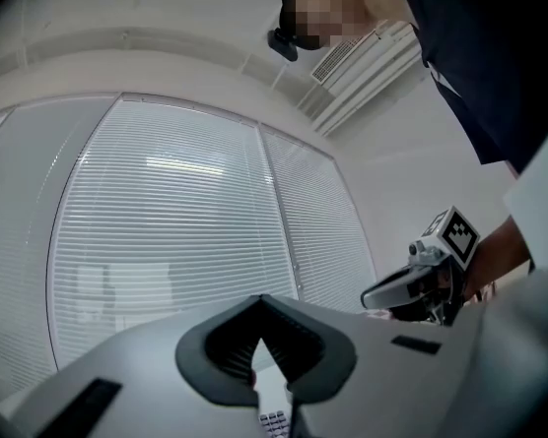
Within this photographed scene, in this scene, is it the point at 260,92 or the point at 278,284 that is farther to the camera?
the point at 260,92

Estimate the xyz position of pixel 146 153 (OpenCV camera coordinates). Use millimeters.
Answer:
(-569, -311, 507)

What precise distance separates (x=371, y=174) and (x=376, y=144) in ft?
1.23

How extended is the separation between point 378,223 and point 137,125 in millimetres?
2027

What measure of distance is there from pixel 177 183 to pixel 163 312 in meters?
0.51

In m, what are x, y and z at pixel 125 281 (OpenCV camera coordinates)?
(-0.474, 0.202, 0.321)

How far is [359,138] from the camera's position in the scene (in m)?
1.62

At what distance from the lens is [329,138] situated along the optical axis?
6.320 ft

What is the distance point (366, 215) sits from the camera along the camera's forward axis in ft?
4.89

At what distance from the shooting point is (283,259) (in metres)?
0.74

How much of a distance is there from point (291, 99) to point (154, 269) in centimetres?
244.2

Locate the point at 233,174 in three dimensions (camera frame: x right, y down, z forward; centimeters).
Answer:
(-21.3, -23.7, 75.1)

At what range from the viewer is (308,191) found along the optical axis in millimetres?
1089

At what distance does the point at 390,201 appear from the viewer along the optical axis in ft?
4.30

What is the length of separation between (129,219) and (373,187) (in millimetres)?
1943

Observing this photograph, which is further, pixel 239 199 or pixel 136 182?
pixel 239 199

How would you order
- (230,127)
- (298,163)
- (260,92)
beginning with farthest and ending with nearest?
(260,92) > (298,163) > (230,127)

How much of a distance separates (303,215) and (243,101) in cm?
111.1

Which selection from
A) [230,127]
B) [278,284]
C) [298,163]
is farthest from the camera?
[298,163]

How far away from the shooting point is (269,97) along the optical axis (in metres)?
1.44

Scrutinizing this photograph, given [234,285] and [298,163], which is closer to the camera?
[234,285]

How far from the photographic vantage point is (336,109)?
153.3 cm

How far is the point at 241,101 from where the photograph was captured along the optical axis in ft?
3.58
